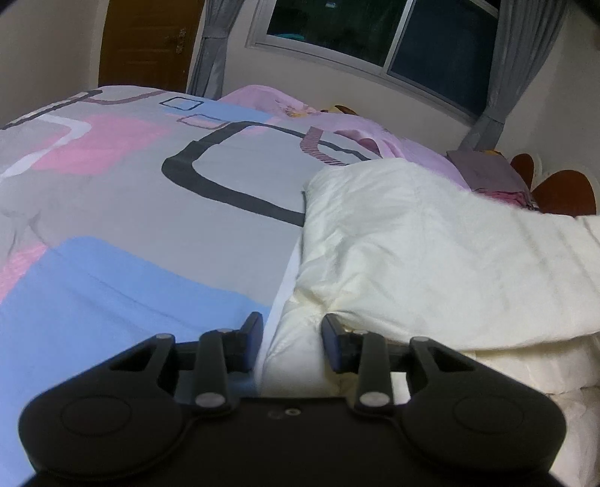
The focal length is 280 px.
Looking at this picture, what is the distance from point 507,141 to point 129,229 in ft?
7.449

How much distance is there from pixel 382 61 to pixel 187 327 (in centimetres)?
190.4

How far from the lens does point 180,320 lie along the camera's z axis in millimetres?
145

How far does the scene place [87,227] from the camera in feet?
0.550

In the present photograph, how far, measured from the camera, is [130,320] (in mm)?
134

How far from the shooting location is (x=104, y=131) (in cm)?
28.1

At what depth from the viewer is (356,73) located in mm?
1482

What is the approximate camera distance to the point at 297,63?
146.0 centimetres

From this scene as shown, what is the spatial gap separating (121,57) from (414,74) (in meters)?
2.066

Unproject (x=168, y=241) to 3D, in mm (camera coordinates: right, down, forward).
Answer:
(-91, -9, 184)

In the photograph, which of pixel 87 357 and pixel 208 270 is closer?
pixel 87 357

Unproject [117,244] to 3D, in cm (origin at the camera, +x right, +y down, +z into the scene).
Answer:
(-12.6, -0.7, 16.7)

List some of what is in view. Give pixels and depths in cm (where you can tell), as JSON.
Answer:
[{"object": "large cream garment", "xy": [413, 244]}, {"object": "patterned bedspread", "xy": [131, 187], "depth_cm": 21.5}]

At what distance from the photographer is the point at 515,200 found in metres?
1.147

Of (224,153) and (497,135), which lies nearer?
(224,153)

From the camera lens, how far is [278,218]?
9.46 inches

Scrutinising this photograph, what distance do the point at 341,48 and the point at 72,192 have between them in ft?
5.936

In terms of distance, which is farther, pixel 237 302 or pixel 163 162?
pixel 163 162
